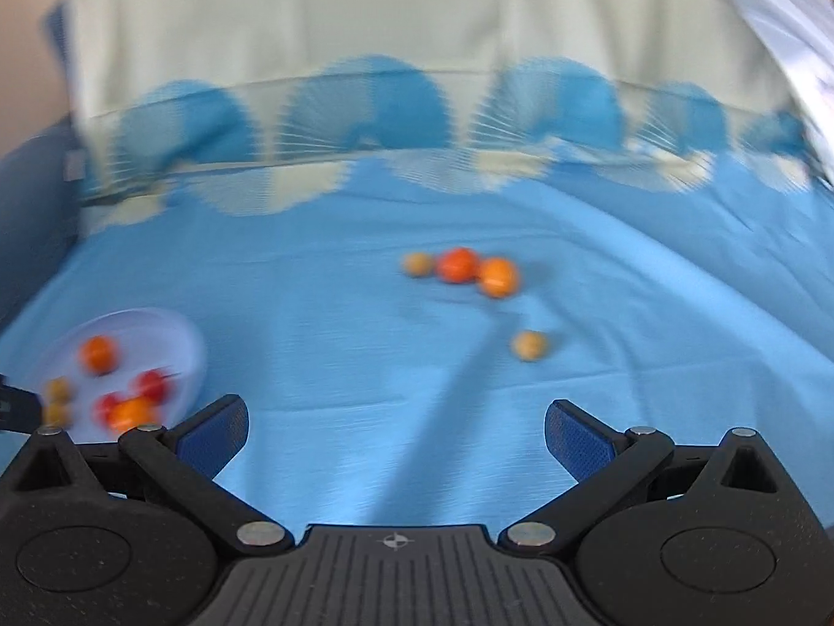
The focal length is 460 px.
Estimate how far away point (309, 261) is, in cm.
49.6
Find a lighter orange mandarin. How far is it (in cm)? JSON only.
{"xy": [495, 273], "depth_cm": 42.6}
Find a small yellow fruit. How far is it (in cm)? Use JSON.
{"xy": [530, 345], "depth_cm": 36.4}
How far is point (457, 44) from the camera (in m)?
0.608
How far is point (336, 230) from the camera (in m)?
0.538
